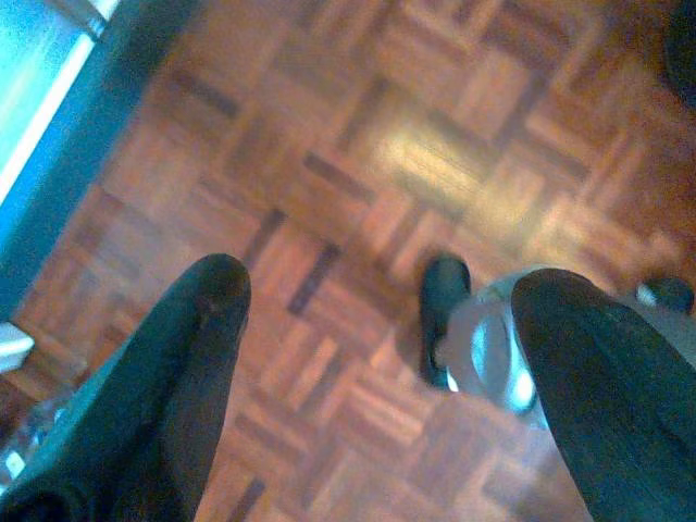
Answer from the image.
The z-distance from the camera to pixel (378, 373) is 26.0 inches.
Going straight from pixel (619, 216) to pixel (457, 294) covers 10.1 inches.
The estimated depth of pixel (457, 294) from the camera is 24.4 inches.
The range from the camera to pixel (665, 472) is 2.2 inches.
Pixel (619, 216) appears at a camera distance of 24.5 inches.
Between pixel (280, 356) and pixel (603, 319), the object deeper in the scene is pixel (280, 356).
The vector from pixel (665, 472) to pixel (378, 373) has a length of 24.4 inches.
